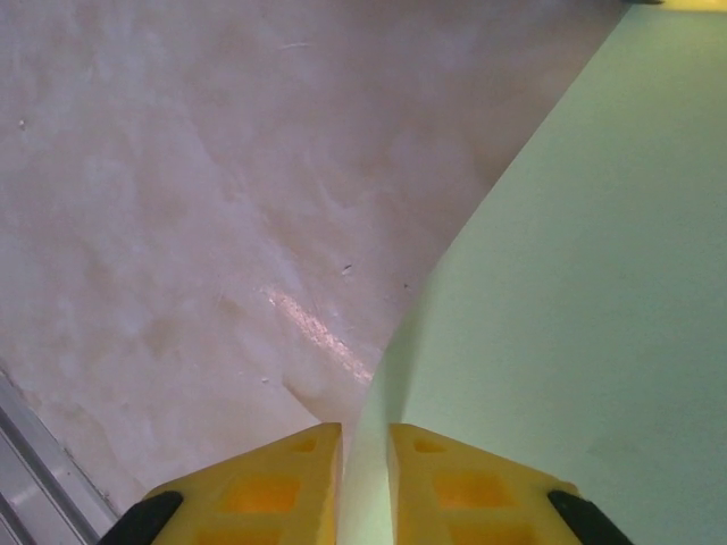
<question>how much sideways and how much vertical for the gripper to target the paper located at (561, 345)</question>
<answer>Right: 4.4 centimeters; up: 1.5 centimeters.</answer>
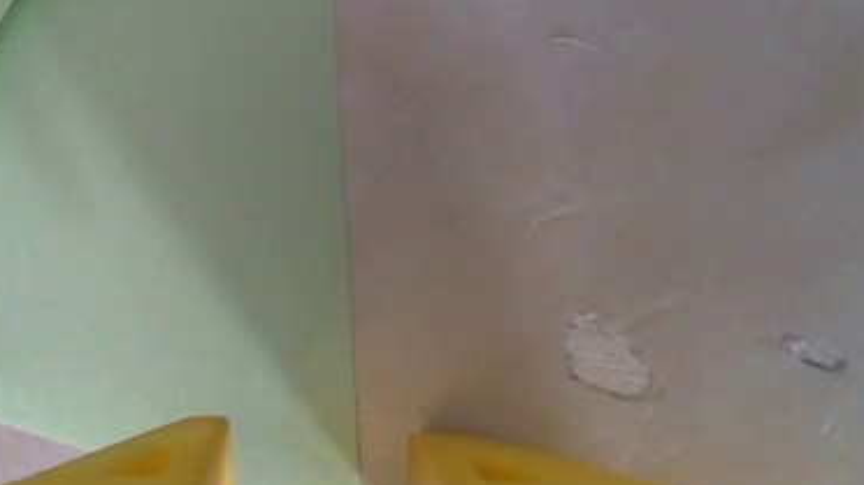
<question>how much sideways and how much vertical for the gripper to target the paper located at (89, 261)</question>
<answer>Left: 2.8 centimeters; up: 1.0 centimeters.</answer>
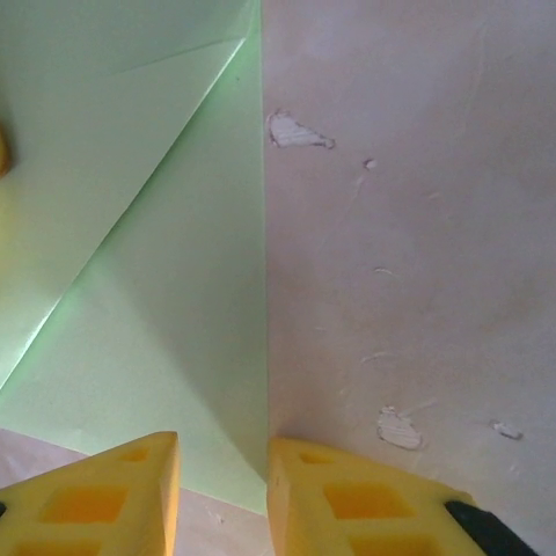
<question>how much sideways and how much vertical for the gripper to target the green paper located at (151, 344)</question>
<answer>Left: 1.7 centimeters; up: 1.5 centimeters.</answer>
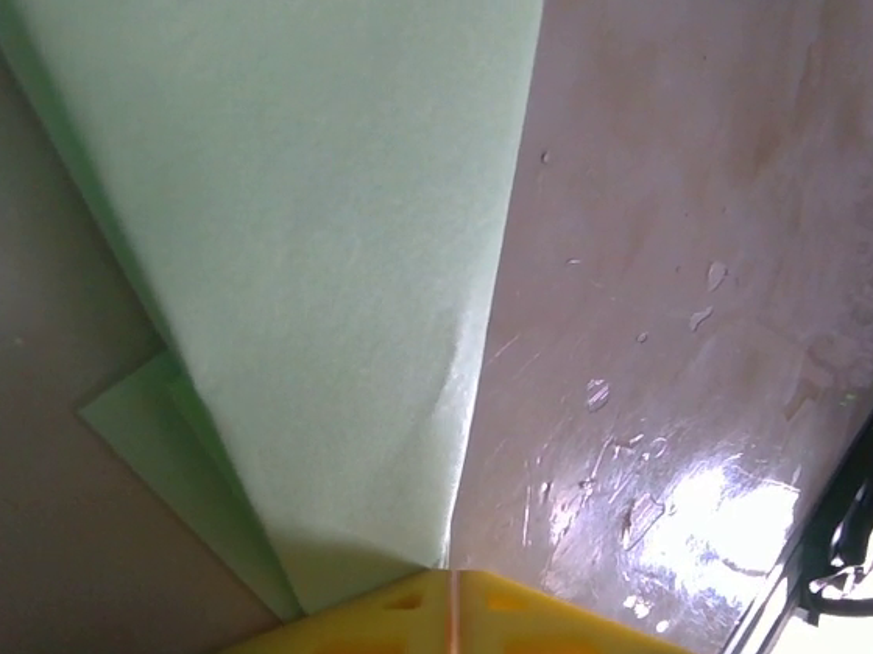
<question>how much sideways and how much vertical for the gripper to target the green paper located at (139, 419)</question>
<answer>Left: 2.9 centimeters; up: 4.3 centimeters.</answer>
